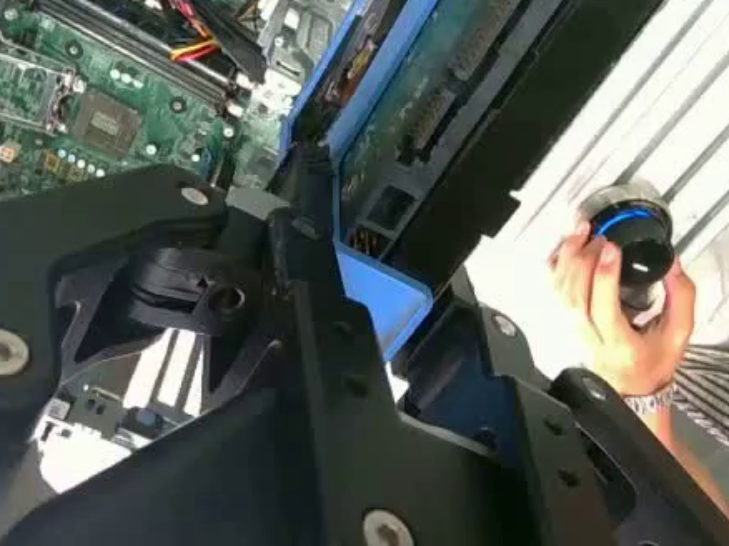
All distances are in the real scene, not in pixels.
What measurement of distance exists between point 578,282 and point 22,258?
450mm

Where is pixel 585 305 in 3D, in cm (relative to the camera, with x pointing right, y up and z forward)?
(15.7, -2.3, 48.1)

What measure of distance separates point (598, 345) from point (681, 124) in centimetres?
16.9

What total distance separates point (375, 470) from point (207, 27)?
326 mm

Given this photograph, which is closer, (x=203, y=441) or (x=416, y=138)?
(x=203, y=441)

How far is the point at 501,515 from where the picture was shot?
83 millimetres

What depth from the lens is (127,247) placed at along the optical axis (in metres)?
0.09

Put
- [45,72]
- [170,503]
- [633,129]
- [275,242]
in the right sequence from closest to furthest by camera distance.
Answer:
[170,503]
[275,242]
[45,72]
[633,129]

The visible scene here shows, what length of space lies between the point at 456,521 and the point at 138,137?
1.405 feet

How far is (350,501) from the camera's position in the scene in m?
0.07

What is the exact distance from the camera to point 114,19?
38.7 cm

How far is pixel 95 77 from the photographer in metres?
0.43

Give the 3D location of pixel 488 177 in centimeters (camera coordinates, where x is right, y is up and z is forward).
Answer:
(2.2, 1.7, 12.1)

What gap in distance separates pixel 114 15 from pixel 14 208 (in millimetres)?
353

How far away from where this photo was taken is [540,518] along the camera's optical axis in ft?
0.25

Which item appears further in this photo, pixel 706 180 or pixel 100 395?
pixel 706 180

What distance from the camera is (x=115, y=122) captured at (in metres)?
0.44

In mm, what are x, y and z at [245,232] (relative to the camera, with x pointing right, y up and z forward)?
(-21, 7, 114)

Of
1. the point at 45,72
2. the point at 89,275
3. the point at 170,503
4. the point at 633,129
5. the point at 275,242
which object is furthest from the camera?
the point at 633,129

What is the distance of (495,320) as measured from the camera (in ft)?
0.41

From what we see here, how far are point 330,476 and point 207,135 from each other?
0.42m

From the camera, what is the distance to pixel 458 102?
11.5 centimetres

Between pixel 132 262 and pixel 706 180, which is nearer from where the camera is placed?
pixel 132 262
